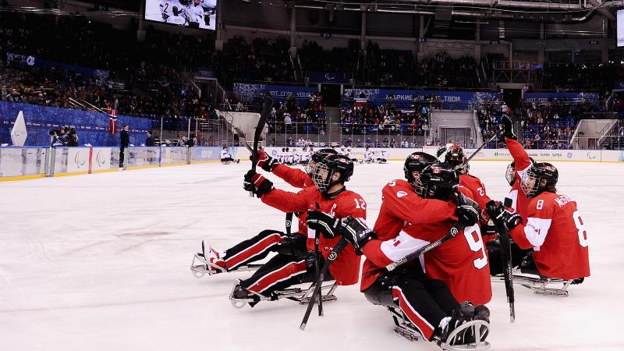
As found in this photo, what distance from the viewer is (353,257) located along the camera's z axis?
3045 millimetres

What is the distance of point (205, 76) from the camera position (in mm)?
30328

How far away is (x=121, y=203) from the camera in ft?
25.1

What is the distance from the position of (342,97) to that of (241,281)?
30.3 meters

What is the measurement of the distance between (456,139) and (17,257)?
27.5m

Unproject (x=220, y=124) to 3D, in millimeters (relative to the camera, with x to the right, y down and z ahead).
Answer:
(-4188, -2335, 23922)

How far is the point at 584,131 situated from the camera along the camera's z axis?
97.4 feet

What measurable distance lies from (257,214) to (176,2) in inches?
845

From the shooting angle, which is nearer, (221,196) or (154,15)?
(221,196)

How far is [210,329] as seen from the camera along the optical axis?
2527 millimetres

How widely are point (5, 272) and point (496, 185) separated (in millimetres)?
10032

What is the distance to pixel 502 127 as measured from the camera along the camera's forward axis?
3.97m

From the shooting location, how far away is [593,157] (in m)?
25.9

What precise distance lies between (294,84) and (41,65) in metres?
14.7

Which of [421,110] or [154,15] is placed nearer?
[154,15]

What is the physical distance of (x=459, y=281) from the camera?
98.7 inches

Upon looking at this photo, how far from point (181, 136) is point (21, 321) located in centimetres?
1971

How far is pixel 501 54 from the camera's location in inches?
1411

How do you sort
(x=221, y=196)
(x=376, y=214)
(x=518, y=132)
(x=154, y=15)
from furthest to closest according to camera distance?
(x=518, y=132), (x=154, y=15), (x=221, y=196), (x=376, y=214)

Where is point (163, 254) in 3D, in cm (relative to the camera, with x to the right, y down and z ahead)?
(-120, 64, 422)

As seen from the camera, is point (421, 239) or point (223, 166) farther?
point (223, 166)

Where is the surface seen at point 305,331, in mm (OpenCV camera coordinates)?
(-32, 752, 2529)

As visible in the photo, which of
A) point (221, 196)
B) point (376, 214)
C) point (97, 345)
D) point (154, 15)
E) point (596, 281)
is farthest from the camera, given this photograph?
point (154, 15)
